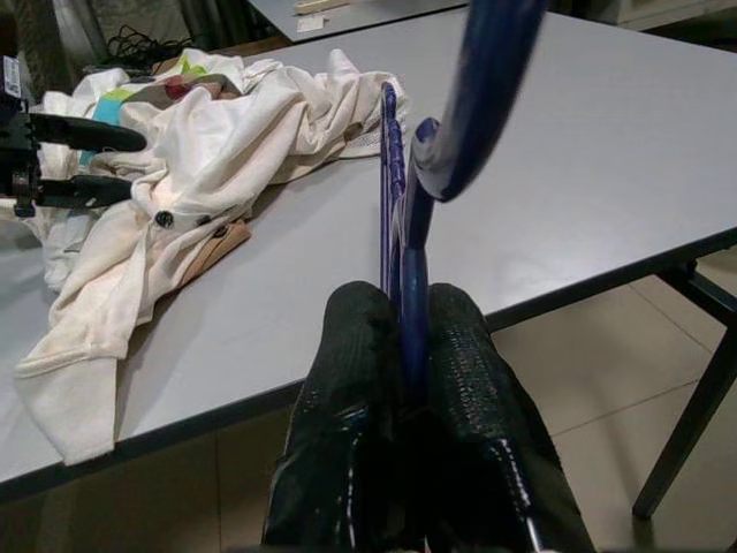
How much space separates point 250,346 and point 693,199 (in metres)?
0.32

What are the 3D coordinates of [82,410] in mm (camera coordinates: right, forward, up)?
(-145, 234, -70)

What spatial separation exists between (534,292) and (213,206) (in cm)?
22.8

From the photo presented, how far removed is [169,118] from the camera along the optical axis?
39.9 cm

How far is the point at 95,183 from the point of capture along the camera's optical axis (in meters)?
0.34

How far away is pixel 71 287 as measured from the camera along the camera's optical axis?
292 millimetres

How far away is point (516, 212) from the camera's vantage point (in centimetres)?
34.1

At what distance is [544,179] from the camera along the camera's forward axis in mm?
370

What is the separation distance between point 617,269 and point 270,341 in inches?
8.66

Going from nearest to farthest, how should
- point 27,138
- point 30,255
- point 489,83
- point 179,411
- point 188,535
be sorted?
point 489,83
point 179,411
point 27,138
point 30,255
point 188,535

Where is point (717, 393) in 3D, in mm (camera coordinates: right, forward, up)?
(490, 639, -169)

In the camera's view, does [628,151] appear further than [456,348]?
Yes

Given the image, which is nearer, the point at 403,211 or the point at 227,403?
the point at 403,211

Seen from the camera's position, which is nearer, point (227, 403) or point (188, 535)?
point (227, 403)

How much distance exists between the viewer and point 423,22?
0.83 metres

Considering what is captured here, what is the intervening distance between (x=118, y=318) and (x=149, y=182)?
12.7 cm

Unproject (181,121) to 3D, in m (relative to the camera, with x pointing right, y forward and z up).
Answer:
(-0.153, 0.380, 0.124)

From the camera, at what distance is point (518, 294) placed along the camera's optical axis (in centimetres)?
28.2

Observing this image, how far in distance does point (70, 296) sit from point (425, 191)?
0.30 m

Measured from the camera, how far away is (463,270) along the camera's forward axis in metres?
0.30

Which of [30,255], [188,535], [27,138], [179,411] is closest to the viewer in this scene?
[179,411]

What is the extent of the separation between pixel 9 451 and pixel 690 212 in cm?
43.0

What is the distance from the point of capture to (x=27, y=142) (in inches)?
11.93
